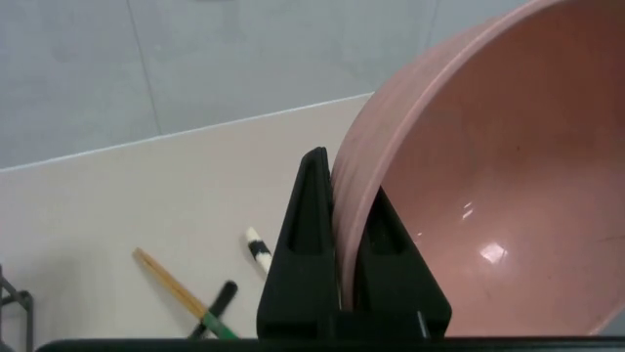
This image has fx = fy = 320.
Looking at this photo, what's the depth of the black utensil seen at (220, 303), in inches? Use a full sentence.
The black utensil seen at (220, 303) sits 14.9 inches from the camera.

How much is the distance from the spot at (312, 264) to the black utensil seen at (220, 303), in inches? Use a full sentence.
distance from the spot at (312, 264) to the black utensil seen at (220, 303) is roughly 13.7 inches

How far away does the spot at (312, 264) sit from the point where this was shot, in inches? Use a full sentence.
From the viewpoint of this photo, the spot at (312, 264) is 2.9 inches away.

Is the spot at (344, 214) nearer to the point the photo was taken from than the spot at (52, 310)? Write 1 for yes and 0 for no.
1

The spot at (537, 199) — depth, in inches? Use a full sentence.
The spot at (537, 199) appears at a camera distance of 6.0 inches.

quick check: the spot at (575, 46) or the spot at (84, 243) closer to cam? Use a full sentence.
Between the spot at (84, 243) and the spot at (575, 46), the nearer to the camera turns out to be the spot at (575, 46).

